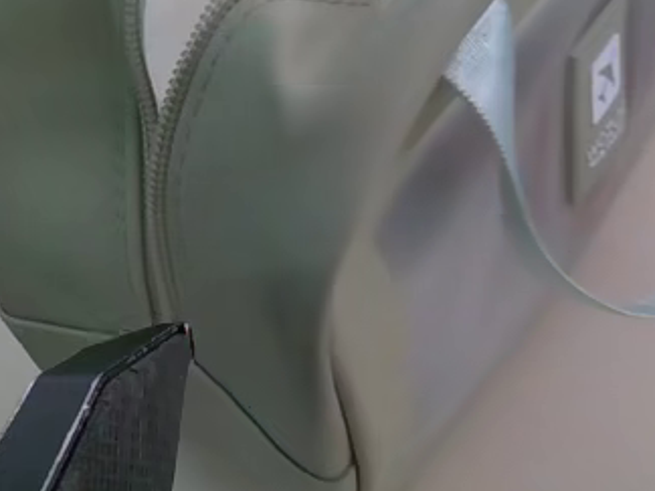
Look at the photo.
<question>how far away is the point at <407, 108> from the point at <146, 417>
Answer in cm. Answer in JSON.</question>
<answer>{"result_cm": 6.6}</answer>
<question>Estimate the camera's range to the point at <611, 124>. Answer in cm. Answer in JSON.</question>
<answer>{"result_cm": 21.5}</answer>
<question>Is the point at <146, 417> in front of the point at <567, 114>, as seen from the camera? Answer in JSON.</question>
<answer>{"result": true}</answer>
<question>How far away from the viewer does the point at <132, 197> sit (cm)? Answer in JSON.</question>
<answer>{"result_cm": 13.8}</answer>
